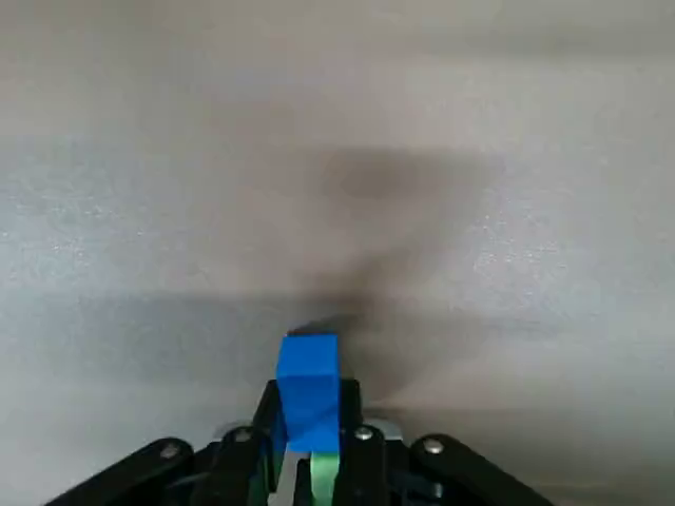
Question: For the TCP to reach the green cube near column 322, row 474, what translation is needed in the TCP frame? Measure in mm.
Answer: Right 3 mm, down 18 mm and back 20 mm.

Question: how much do we translate the arm in the plane normal to the approach direction to target the blue cube near column 309, row 385
Measure in mm.
Answer: Left 0 mm and up 19 mm.

Question: From the camera, how far is the blue cube near column 309, row 385?
1: 68 mm
2: 123 mm
Answer: 2: 123 mm

